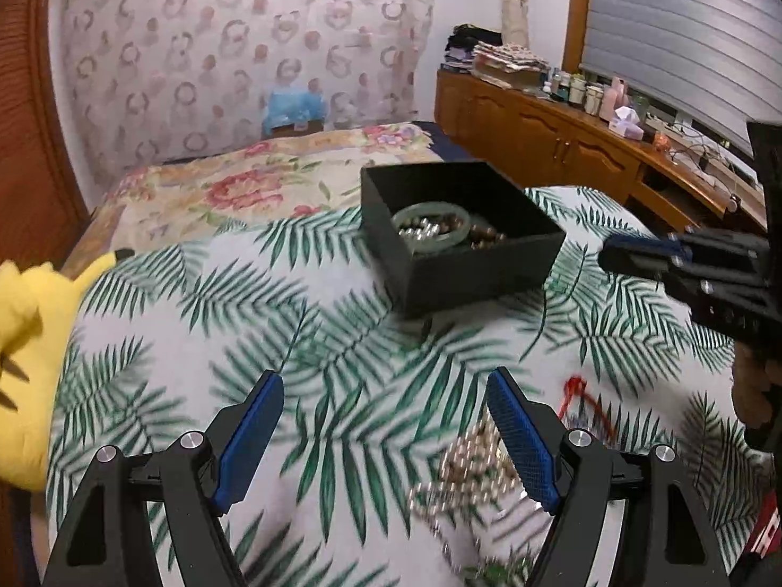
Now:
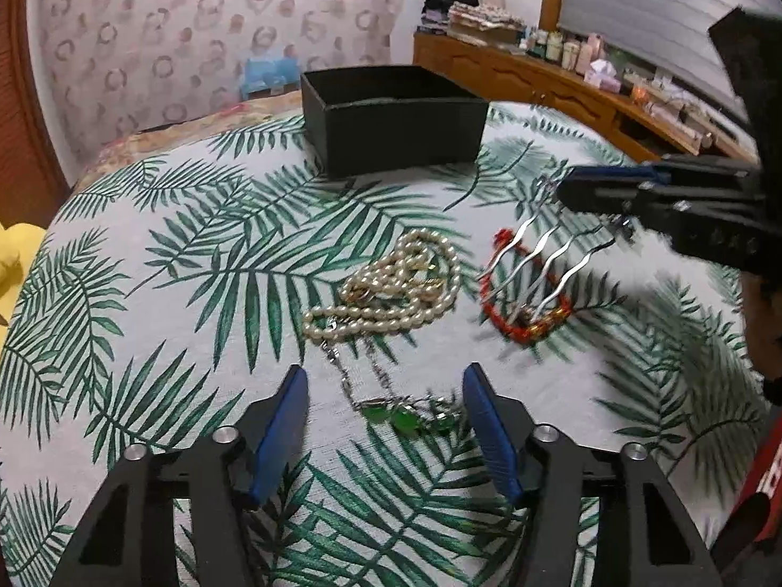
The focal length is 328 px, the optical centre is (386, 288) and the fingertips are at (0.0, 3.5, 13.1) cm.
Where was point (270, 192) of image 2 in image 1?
[344, 330]
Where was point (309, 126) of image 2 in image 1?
[369, 229]
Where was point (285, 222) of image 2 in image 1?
[368, 378]
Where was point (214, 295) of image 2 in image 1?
[309, 465]
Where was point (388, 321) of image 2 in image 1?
[480, 494]
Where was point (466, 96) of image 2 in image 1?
[539, 226]
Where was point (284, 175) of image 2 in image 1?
[355, 305]
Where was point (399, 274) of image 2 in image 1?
[489, 447]
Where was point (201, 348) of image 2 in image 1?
[308, 520]
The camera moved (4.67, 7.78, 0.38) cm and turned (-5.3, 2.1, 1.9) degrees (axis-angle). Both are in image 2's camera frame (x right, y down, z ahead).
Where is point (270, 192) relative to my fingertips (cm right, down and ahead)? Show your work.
In image 1: (344, 330)
Lens distortion: too large to triangulate
Estimated depth: about 21.6 cm
Right of the camera: about -8.2 cm
Down from the camera: about -6.9 cm
Offset = (right, down, depth) - fingertips = (-8.2, -6.9, 21.6) - (0.0, 3.5, 13.1) = (-8.2, -10.4, 8.5) cm
Is that point where the fingertips would close? no
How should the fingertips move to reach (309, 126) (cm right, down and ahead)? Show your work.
In image 1: (369, 229)
Lens distortion: too large to triangulate
Estimated depth: about 25.6 cm
Right of the camera: about -6.7 cm
Down from the camera: about -14.1 cm
Offset = (right, down, depth) - fingertips = (-6.7, -14.1, 25.6) - (0.0, 3.5, 13.1) = (-6.7, -17.6, 12.5) cm
Is that point where the fingertips would close? no
